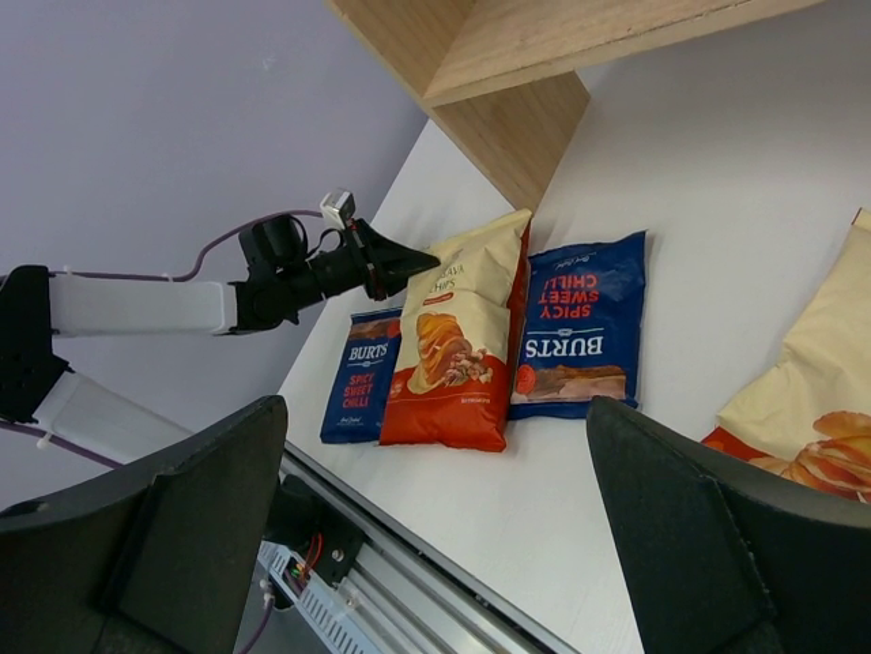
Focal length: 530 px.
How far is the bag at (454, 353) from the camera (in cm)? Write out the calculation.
Actual size ≈ 25.7 cm
Edge pixels: (443, 443), (471, 230)
Size in the image = √((471 - 443)² + (443 - 230)²) = 215 px
Distance = focal length × actual size / size in the image = 530 × 25.7 / 215 = 63.4 cm
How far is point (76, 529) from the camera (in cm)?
6.3
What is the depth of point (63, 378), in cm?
46.5
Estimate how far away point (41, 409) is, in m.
0.450
